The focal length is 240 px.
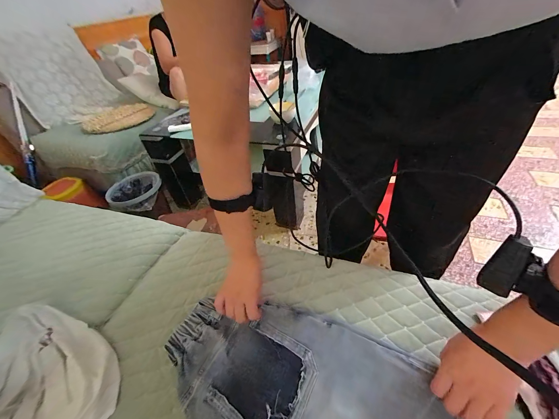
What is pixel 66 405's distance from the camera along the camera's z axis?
0.390 metres

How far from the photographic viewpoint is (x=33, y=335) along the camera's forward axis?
48.8 centimetres

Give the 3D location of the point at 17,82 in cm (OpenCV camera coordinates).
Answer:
(-119.5, -57.7, 109.6)

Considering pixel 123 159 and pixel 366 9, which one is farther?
pixel 123 159

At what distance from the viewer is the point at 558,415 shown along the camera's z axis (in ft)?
0.999

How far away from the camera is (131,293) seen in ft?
1.910

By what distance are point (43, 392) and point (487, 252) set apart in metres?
1.413

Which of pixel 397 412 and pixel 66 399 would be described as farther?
pixel 66 399

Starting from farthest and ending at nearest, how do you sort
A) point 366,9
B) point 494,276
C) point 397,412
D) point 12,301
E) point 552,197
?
1. point 552,197
2. point 12,301
3. point 397,412
4. point 494,276
5. point 366,9

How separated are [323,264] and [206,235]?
1.092 feet

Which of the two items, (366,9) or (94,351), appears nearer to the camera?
(366,9)

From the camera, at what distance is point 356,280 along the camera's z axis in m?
0.521

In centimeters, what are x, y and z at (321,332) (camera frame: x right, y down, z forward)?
(7.4, 21.6, 42.2)

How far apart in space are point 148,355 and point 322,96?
60.7 cm

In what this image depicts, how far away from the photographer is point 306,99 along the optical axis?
102.6 cm

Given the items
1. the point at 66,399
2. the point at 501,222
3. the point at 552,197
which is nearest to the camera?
the point at 66,399

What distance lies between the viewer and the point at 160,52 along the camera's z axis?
4.596 feet

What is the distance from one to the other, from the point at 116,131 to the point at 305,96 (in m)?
1.004

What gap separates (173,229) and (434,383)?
2.327ft

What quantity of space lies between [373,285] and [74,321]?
2.123 feet

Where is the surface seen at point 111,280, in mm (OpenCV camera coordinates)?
(-423, 178, 606)

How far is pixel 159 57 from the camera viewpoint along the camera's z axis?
140.2 centimetres

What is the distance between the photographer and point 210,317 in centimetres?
45.4
